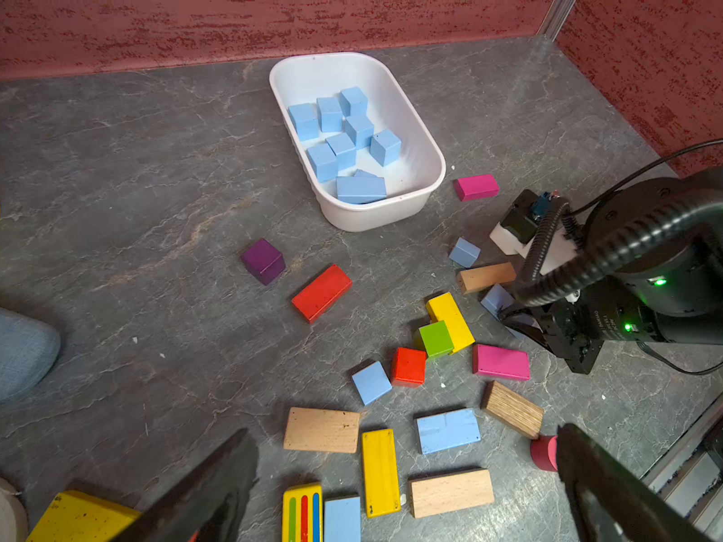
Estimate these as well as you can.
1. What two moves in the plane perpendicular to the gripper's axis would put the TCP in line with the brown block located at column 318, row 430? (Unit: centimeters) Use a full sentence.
Aligning the claw with the brown block located at column 318, row 430 in the tool frame takes 7.4 centimetres left and 14.1 centimetres down.
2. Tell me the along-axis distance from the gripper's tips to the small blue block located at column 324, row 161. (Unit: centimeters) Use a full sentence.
The forward offset of the small blue block located at column 324, row 161 from the gripper's fingertips along the gripper's axis is 33.4 centimetres.
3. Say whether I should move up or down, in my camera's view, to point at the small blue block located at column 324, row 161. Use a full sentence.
The gripper, to aim squarely at the small blue block located at column 324, row 161, must move in the image up.
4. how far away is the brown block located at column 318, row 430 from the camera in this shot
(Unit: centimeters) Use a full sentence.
The distance from the camera to the brown block located at column 318, row 430 is 25.6 centimetres.
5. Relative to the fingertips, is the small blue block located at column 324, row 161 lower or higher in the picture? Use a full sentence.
In the picture, the small blue block located at column 324, row 161 appears higher than the fingertips.
